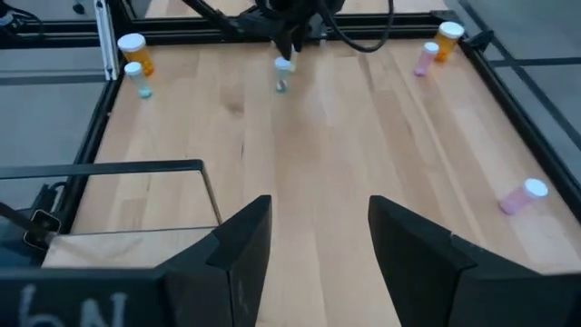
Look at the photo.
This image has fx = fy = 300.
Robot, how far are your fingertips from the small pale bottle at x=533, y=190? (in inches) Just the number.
16.1
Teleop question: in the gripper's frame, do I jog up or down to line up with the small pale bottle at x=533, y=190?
down
